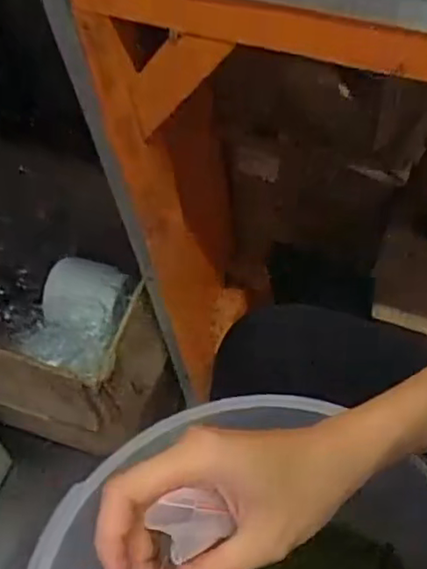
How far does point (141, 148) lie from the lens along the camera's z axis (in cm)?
64.0

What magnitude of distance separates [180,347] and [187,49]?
18.01 inches

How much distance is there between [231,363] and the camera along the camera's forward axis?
36.40 inches

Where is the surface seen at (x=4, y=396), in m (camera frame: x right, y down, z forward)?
(-0.303, 0.171, 0.931)

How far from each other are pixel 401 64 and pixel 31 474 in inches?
34.09

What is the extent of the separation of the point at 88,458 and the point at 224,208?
1.829ft

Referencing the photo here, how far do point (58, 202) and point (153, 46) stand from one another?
1.807ft

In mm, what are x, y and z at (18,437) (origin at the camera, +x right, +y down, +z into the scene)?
(-321, 259, 1036)

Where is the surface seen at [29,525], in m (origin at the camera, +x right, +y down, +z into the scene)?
(-0.309, 0.406, 1.012)

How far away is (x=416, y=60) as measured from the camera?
442mm

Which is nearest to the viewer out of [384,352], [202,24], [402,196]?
[202,24]

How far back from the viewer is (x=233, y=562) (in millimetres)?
257

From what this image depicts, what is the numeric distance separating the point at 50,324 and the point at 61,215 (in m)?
0.198

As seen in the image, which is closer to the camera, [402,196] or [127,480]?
[127,480]

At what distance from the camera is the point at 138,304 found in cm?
86.2

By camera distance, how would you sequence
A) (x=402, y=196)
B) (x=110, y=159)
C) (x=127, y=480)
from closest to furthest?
(x=127, y=480) → (x=110, y=159) → (x=402, y=196)

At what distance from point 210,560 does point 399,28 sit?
359mm

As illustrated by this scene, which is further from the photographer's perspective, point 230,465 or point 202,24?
point 202,24

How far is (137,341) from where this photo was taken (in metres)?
0.903

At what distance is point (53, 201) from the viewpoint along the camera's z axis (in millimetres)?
1056

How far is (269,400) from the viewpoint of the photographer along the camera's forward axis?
1.325 ft

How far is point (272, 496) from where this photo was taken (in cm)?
25.9

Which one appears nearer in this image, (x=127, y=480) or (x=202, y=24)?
(x=127, y=480)
